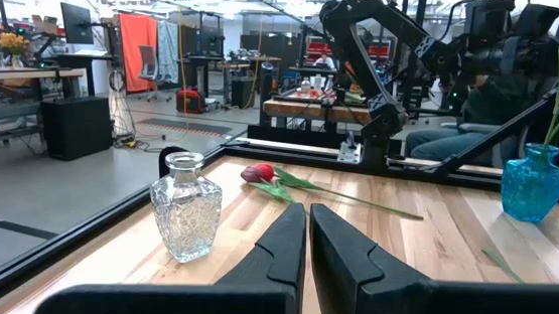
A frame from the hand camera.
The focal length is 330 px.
Please tell me the depth of the point at (408,301) as seen from the camera. Answer in cm. Leave out the unit.
4.4
Identify whichever of the point at (114,154) and the point at (484,267) lies farther from the camera.
point at (114,154)
Distance of the point at (169,54) from the lens in cm? Leave out the unit.
443.2
Would you say the point at (60,280) or the point at (329,260) is farther from the camera?
point at (60,280)
Estimate how far from the lens the point at (241,175) is. Answer in cm. Leave out the unit.
66.9
Can you measure the point at (484,267) to the point at (60,280) in cm? Leave out the unit.
51.6
